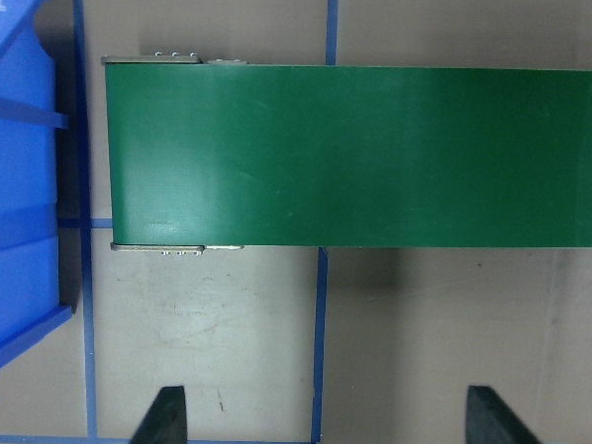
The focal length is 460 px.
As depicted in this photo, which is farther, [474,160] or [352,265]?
[352,265]

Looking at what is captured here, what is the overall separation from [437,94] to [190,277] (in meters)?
0.289

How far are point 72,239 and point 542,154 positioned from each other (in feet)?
1.454

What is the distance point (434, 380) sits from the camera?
48.4cm

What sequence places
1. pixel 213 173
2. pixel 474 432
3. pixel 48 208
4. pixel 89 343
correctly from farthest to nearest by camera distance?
pixel 89 343, pixel 48 208, pixel 213 173, pixel 474 432

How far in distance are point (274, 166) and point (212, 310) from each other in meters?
0.176

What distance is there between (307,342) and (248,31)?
31.4cm

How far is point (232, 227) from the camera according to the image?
0.391m

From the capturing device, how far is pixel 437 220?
15.47 inches

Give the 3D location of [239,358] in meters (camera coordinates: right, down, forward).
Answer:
(-0.060, 0.143, 0.478)

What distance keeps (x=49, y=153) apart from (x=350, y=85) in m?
0.283

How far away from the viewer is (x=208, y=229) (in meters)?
0.391

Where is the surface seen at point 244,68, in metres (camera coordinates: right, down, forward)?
(-0.042, -0.125, 0.376)

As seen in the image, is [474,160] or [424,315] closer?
[474,160]

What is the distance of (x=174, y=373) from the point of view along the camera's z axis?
0.478 m

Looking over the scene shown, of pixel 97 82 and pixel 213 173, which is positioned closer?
pixel 213 173

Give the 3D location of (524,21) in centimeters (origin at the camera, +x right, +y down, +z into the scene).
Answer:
(21.8, -19.2, 44.1)

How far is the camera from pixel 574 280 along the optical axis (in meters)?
0.474

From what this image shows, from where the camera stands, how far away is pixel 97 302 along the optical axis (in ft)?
1.534

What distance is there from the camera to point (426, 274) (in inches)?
18.50

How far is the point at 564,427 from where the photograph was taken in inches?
19.44

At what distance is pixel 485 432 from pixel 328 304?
0.344 m

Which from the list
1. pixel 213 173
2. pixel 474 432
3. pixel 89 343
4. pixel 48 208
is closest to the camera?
pixel 474 432
